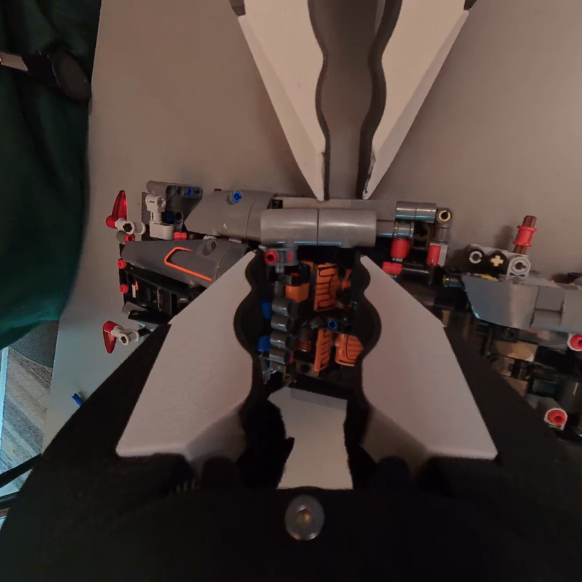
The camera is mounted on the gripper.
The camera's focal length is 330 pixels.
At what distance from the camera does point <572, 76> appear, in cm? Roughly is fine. 13cm
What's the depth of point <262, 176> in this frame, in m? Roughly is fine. 0.20m
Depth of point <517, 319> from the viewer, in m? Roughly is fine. 0.11m
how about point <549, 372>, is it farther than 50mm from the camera yes
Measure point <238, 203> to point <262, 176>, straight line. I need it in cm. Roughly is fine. 5cm
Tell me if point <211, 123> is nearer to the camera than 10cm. no
